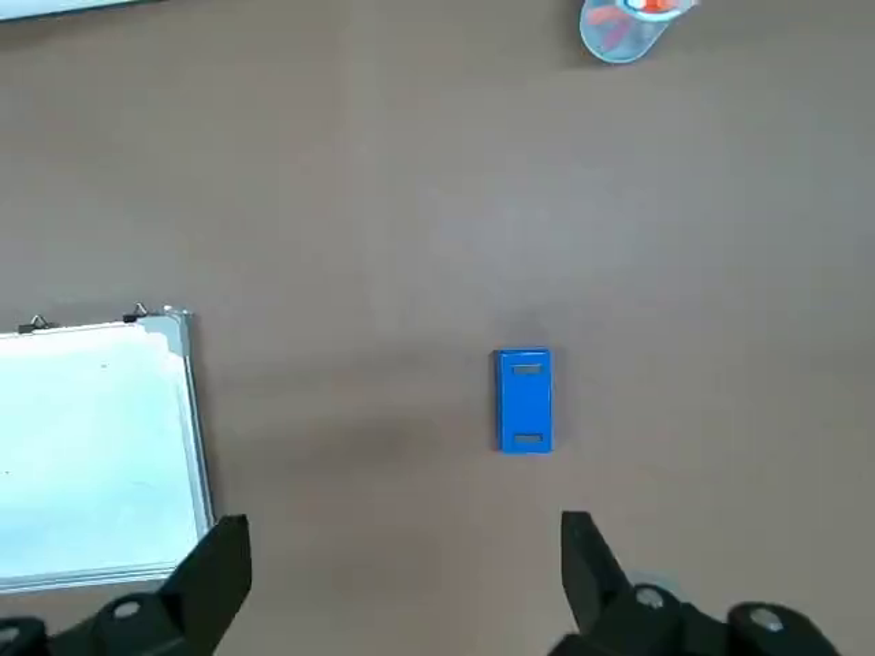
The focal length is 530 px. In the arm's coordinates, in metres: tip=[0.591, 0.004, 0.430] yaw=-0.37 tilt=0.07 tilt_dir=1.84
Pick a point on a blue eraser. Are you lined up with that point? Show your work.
Blue eraser: pixel (524, 369)
Where the gripper would land: (448, 357)
Error right in the picture ≈ 0.078 m
Error up in the picture ≈ -0.010 m
Picture right, in the arm's axes = (cos(yaw), sin(yaw)) = (cos(-0.37), sin(-0.37)) = (0.932, -0.362)
Picture up, in the arm's axes = (-sin(yaw), cos(yaw)) = (0.362, 0.932)
Move = error right * picture right + error up * picture up = 0.078 * (0.932, -0.362) + (-0.010) * (0.362, 0.932) = (0.069, -0.038) m
Goal = tip + move = (0.591, 0.004) + (0.069, -0.038) = (0.660, -0.034) m
Length of the move = sqrt(0.069^2 + (-0.038)^2) = 0.079 m
Lined up (within 0.02 m)? 0.079 >= 0.02, so no
